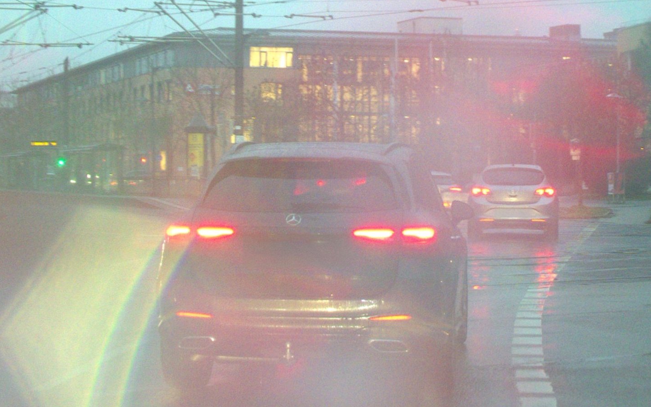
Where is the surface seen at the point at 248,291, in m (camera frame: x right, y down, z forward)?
(-0.44, 0.50, 8.87)

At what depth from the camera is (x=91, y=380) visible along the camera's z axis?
883cm

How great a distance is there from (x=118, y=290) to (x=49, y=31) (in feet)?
123

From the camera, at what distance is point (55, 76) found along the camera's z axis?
4530 cm

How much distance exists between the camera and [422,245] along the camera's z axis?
8.86 meters

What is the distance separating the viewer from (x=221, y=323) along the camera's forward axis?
8.88 meters

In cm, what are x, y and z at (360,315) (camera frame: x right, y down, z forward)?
(20, 63, 878)

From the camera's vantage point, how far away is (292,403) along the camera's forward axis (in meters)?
8.80

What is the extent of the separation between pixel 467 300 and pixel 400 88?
4.09 ft

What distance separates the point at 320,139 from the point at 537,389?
2.40 m

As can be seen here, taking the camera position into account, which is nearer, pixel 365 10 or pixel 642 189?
pixel 365 10

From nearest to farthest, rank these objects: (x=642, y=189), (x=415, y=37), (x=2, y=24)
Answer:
1. (x=415, y=37)
2. (x=2, y=24)
3. (x=642, y=189)

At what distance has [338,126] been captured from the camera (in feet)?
29.2

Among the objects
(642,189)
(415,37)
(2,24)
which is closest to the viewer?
(415,37)

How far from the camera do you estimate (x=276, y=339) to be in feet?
29.1

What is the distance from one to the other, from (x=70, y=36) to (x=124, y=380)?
3764 cm

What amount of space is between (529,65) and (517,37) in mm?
175

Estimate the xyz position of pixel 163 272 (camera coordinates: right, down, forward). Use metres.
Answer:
(-0.93, 0.39, 8.95)

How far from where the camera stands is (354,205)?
887 cm

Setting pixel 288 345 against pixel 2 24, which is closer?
pixel 288 345

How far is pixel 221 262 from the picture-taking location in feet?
29.0

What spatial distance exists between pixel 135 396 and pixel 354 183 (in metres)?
1.73

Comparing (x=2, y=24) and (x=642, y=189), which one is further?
(x=642, y=189)
